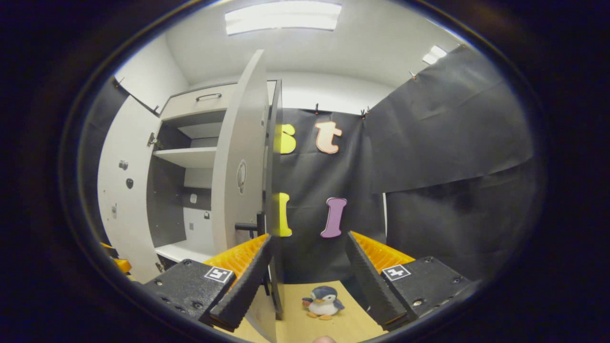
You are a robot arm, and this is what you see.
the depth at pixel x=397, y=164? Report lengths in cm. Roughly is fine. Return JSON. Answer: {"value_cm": 75}
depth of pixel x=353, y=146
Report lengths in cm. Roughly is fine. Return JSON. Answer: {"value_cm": 101}
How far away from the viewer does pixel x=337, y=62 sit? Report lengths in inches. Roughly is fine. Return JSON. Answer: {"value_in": 66}
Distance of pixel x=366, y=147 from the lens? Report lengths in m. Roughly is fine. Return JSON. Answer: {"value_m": 1.03}
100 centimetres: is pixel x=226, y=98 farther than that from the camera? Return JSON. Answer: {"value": false}
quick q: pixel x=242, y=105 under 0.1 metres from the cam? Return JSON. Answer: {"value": false}
